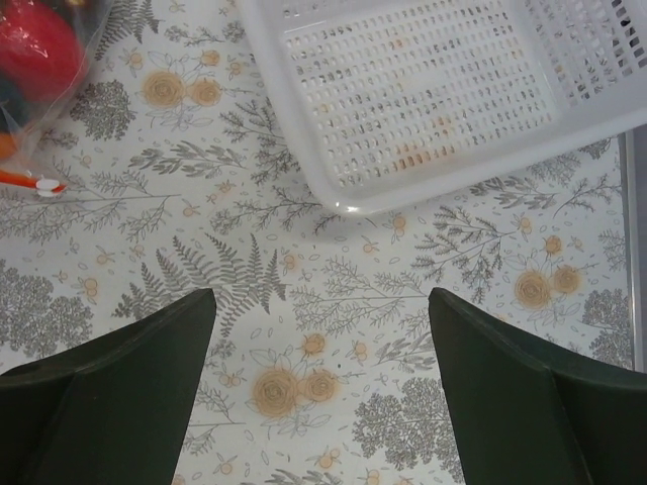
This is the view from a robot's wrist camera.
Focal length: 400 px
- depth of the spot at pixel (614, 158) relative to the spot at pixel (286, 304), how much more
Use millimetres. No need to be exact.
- The spot at pixel (614, 158) sits 68 mm further back.
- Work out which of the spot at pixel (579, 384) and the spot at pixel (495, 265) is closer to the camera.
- The spot at pixel (579, 384), it seems.
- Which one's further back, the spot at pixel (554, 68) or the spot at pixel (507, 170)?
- The spot at pixel (554, 68).
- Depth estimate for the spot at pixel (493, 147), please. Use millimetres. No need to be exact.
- Close to 424 mm.
